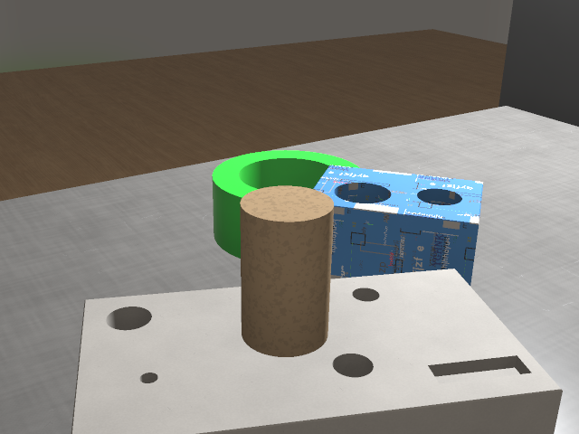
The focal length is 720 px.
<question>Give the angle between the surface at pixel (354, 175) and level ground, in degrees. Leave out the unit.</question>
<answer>0</answer>
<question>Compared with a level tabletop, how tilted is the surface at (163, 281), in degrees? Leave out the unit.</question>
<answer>0</answer>
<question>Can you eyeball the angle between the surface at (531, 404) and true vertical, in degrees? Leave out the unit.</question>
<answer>0</answer>
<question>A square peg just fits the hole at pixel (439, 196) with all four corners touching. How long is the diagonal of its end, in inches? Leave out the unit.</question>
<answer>1</answer>
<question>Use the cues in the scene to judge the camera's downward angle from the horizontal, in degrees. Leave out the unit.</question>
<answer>24</answer>
